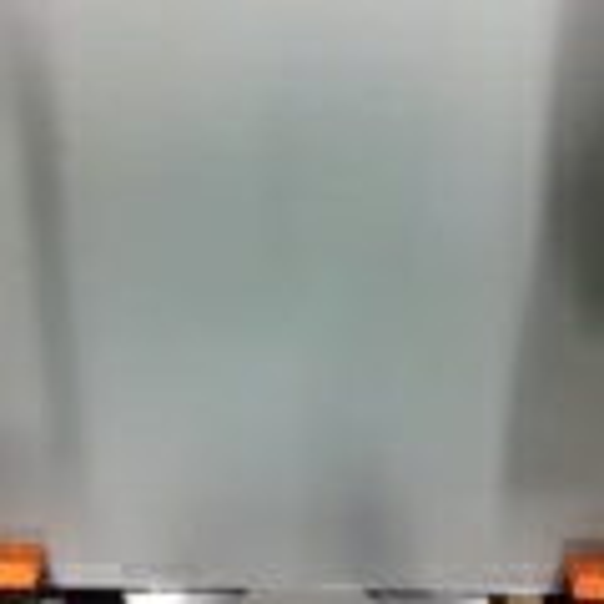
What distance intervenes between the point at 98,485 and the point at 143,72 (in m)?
0.193

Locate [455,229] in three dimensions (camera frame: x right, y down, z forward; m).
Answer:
(0.054, -0.040, 0.318)

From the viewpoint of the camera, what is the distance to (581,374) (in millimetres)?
341

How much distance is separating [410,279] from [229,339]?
0.084m

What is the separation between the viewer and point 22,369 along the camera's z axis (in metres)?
0.346

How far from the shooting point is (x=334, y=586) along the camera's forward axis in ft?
1.281

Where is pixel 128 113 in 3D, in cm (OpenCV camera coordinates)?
(-7.9, -8.5, 30.6)

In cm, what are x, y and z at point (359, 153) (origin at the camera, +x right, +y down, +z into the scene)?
(1.3, -7.0, 30.9)

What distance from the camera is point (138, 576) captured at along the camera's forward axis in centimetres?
39.0

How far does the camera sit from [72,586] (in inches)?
15.45

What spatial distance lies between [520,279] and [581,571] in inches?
6.24

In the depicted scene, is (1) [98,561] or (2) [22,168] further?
(1) [98,561]

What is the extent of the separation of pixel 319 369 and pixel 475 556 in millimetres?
129

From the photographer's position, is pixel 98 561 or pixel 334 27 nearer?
pixel 334 27

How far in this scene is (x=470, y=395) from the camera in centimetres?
34.7

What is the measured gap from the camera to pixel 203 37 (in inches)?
11.71

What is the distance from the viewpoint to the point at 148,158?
312 millimetres

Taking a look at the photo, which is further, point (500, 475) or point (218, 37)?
point (500, 475)

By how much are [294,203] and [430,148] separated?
0.195ft

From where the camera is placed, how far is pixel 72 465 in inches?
14.38

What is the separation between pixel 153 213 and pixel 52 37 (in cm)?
7.5
